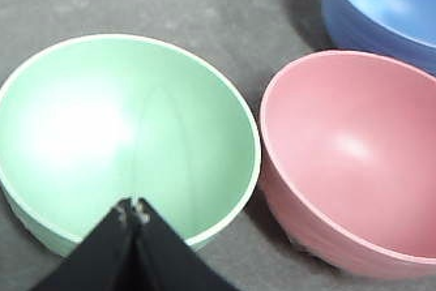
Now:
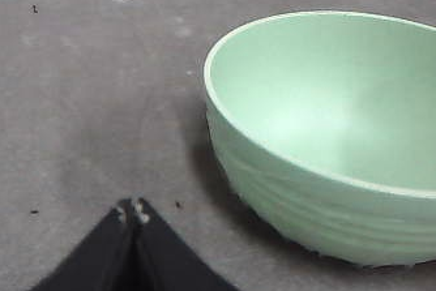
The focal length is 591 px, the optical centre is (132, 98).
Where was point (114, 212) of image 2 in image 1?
on the gripper
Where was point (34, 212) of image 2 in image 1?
out of view
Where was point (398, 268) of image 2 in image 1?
hidden
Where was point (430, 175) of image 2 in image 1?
[178, 168]
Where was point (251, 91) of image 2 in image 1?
[35, 115]
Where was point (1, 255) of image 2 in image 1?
out of view
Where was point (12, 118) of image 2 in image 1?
out of view
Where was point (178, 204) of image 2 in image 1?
out of view
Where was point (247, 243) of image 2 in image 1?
[40, 250]
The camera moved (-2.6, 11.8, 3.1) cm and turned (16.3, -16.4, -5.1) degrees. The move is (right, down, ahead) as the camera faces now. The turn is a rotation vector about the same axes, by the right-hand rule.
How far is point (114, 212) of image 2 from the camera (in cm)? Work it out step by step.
Match in image 1: it moves with the camera, so can't triangulate
Estimated depth ≈ 12.3 cm
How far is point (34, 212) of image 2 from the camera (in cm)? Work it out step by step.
Match in image 1: out of view, so can't triangulate
Estimated depth ≈ 30.6 cm
